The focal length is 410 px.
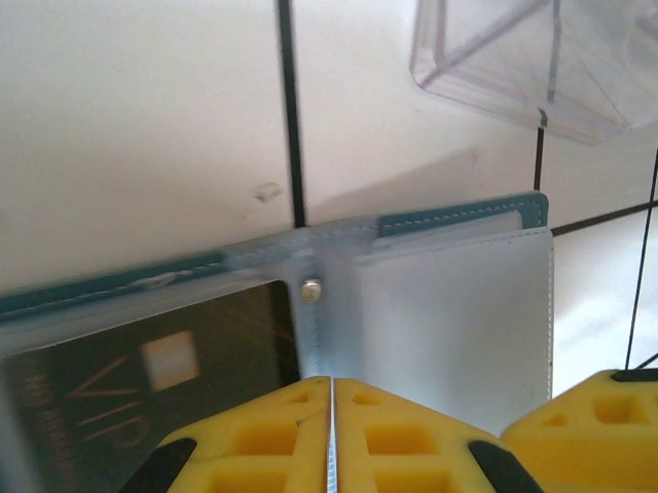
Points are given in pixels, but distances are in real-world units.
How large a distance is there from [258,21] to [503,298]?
9.1 centimetres

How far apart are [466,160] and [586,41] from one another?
0.237 ft

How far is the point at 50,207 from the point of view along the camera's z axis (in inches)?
2.93

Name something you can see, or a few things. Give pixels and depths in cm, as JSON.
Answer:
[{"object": "black card", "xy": [144, 379], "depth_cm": 7.9}]

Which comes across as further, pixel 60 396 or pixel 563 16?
pixel 563 16

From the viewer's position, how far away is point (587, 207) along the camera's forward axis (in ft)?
0.57

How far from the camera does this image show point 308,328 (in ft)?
0.32

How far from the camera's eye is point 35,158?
0.07 metres

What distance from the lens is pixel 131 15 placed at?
0.07 m

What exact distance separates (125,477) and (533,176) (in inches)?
6.03

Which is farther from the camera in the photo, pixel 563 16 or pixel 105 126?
pixel 563 16

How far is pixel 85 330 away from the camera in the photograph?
7.4cm

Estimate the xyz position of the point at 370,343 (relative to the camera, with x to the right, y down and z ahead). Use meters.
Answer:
(0.010, 0.023, 0.097)

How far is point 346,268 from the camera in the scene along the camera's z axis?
0.318 feet

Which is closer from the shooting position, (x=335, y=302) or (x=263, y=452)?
(x=263, y=452)

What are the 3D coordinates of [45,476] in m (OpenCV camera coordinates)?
(-0.052, 0.042, 0.075)

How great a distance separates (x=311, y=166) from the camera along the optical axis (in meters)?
0.10

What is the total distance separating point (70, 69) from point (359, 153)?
65 millimetres
